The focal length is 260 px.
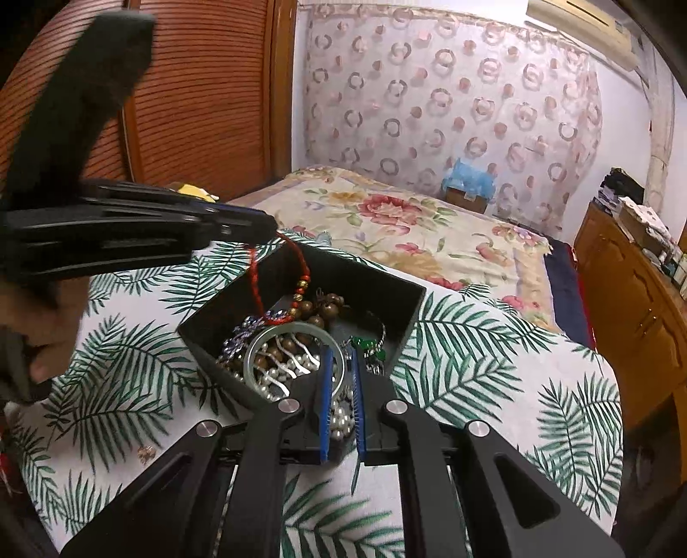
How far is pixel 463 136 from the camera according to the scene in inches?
59.57

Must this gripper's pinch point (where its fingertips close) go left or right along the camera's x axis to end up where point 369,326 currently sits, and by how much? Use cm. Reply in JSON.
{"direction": "right", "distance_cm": 2.2}

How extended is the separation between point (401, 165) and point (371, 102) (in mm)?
553

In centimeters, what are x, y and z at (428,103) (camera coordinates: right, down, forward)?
(61.4, -132.1, 146.3)

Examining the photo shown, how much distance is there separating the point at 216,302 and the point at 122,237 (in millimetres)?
115

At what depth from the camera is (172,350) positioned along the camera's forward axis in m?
0.200

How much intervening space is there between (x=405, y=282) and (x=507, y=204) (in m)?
1.941

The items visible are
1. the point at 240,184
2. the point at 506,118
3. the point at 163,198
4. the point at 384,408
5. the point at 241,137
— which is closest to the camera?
the point at 384,408

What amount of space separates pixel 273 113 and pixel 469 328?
133.0 centimetres

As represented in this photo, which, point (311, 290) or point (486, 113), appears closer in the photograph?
point (311, 290)

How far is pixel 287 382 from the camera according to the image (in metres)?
0.181

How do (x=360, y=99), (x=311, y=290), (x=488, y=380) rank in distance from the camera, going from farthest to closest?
(x=360, y=99)
(x=311, y=290)
(x=488, y=380)

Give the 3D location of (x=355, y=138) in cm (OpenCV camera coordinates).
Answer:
(10.5, -119.9, 185.8)

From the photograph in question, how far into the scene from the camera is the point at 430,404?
0.178 metres

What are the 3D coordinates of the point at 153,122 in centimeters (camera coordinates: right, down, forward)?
(-63.1, -55.7, 57.7)

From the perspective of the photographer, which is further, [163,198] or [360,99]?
[360,99]

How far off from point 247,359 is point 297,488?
0.094m

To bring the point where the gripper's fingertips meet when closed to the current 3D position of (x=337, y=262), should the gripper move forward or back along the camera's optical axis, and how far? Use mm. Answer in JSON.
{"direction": "forward", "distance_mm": 85}

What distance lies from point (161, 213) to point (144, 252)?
19mm

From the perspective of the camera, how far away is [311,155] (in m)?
2.100

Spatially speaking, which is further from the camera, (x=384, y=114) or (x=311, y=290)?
(x=384, y=114)

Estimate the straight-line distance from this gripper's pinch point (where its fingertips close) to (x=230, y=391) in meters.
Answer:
0.097

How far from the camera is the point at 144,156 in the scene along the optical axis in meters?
0.609

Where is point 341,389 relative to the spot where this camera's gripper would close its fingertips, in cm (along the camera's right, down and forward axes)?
(-0.1, 3.1, 4.0)

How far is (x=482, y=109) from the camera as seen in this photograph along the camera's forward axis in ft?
4.331

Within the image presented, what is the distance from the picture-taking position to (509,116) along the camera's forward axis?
4.084 ft

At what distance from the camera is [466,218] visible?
108.9 centimetres
